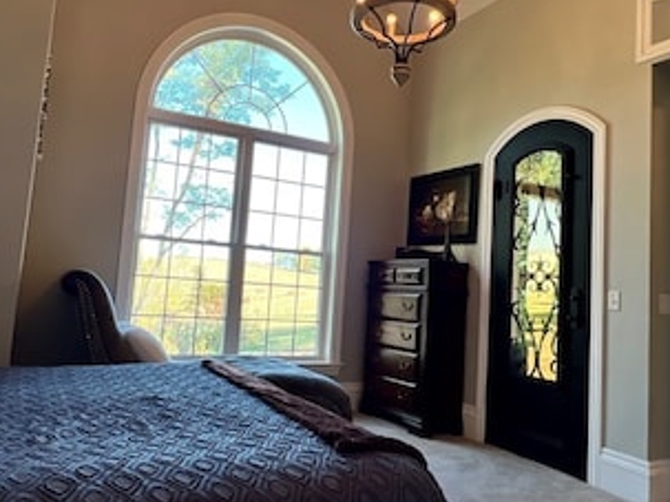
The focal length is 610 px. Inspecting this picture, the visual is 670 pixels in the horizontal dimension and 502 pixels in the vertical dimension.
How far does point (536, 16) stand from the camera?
431cm

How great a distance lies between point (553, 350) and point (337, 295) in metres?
1.87

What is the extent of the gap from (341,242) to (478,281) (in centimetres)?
122

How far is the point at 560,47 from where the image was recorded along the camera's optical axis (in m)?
4.11

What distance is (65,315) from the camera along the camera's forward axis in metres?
4.04

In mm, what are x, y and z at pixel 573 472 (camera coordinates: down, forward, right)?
(1315, 3698, 1422)

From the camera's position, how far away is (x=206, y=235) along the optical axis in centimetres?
483

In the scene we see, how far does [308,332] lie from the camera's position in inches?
204

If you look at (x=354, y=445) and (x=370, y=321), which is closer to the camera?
(x=354, y=445)

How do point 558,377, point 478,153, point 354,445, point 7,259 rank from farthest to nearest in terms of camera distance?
point 478,153, point 558,377, point 7,259, point 354,445

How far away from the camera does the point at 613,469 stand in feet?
11.4

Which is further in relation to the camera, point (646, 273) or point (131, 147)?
point (131, 147)

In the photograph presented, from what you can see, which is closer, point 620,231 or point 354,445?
point 354,445

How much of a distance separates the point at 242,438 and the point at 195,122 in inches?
148

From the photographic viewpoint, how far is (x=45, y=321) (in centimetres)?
399

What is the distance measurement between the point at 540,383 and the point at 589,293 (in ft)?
2.31

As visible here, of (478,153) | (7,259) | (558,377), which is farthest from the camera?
(478,153)

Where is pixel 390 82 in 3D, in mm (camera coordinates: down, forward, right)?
(-1519, 5447, 495)

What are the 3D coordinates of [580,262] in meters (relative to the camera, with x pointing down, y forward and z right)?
(0.06, 3.85, 1.54)

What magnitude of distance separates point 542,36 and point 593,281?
1.77 metres

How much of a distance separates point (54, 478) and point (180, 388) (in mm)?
987

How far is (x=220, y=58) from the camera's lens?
4904 mm

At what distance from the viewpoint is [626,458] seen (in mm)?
3413
